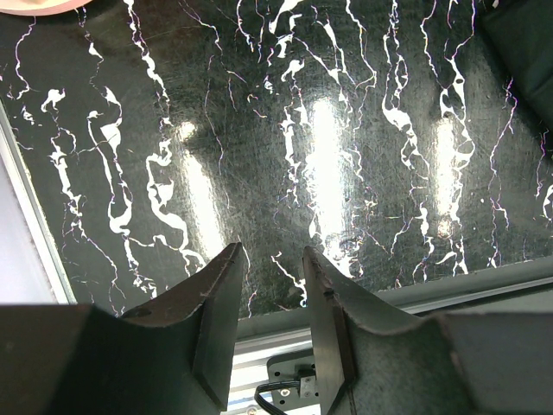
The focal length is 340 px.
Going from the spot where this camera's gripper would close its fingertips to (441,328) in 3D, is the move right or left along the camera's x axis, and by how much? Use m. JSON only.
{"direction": "right", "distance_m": 0.020}

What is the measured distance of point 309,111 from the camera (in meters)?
0.288

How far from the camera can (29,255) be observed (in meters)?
0.291

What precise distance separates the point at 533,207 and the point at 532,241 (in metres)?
0.041

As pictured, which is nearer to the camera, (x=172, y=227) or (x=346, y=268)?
(x=172, y=227)

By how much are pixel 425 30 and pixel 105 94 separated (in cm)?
26.8

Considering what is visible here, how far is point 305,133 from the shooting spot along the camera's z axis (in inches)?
11.56

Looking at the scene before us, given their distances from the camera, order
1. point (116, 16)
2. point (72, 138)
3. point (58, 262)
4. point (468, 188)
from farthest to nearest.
1. point (468, 188)
2. point (58, 262)
3. point (72, 138)
4. point (116, 16)

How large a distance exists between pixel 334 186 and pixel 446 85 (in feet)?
0.437

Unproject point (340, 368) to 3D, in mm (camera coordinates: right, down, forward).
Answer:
(14, 34, 72)

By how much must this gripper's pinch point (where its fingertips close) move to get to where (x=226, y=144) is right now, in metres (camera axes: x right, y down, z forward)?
(-0.041, -0.075, 0.138)

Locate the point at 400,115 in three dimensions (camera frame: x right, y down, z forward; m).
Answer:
(0.110, -0.085, 0.301)

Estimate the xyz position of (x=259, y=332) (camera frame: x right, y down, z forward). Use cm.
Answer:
(-1.9, 12.7, 35.1)

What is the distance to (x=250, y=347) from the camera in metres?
0.353

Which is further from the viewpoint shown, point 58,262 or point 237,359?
point 237,359

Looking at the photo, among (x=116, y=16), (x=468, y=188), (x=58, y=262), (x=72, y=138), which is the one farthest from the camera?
(x=468, y=188)

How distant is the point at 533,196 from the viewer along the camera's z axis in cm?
34.6

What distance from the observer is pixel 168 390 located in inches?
2.36

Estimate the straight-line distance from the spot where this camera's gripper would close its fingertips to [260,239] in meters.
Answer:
0.169

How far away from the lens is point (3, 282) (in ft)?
0.946

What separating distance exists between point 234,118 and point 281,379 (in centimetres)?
27.7

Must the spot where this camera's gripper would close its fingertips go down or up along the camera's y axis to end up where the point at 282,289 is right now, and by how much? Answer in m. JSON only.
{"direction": "down", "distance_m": 0.059}

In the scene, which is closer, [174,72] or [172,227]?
[174,72]

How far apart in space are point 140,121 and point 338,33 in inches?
6.94

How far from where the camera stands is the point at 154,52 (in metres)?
0.258

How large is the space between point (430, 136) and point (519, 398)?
31.8cm

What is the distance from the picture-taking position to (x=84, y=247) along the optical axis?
0.296m
